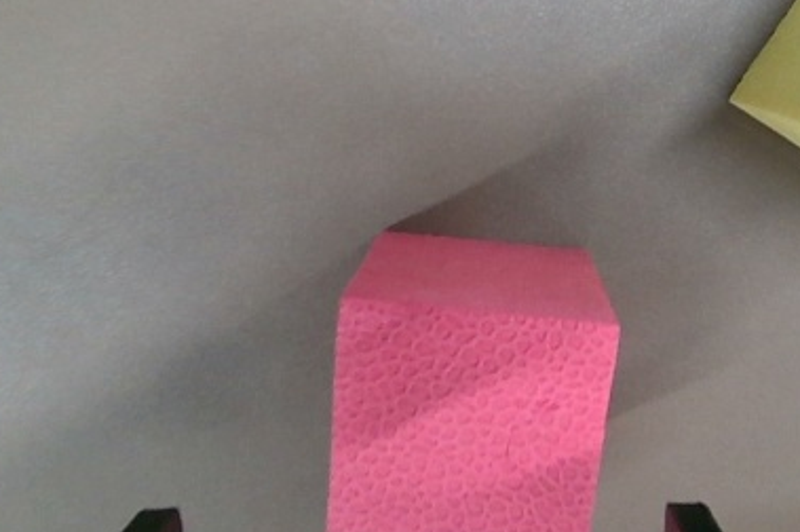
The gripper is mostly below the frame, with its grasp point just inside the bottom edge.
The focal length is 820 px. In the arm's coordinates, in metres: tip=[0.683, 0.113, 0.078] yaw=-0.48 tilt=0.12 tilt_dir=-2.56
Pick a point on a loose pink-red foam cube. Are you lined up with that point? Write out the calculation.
Loose pink-red foam cube: at (469, 400)
Spot straight below the gripper: (434, 476)
Error right in the picture ≈ 0.008 m
Error up in the picture ≈ 0.018 m
Picture right, in the arm's axes = (cos(yaw), sin(yaw)) = (cos(-0.48), sin(-0.48)) = (0.887, -0.462)
Picture up, in the arm's axes = (-sin(yaw), cos(yaw)) = (0.462, 0.887)
Move = error right * picture right + error up * picture up = 0.008 * (0.887, -0.462) + 0.018 * (0.462, 0.887) = (0.015, 0.012) m
Goal = tip + move = (0.683, 0.113) + (0.015, 0.012) = (0.698, 0.125) m
Length of the move = sqrt(0.015^2 + 0.012^2) = 0.019 m
Lined up (within 0.02 m)? 0.019 < 0.02, so yes
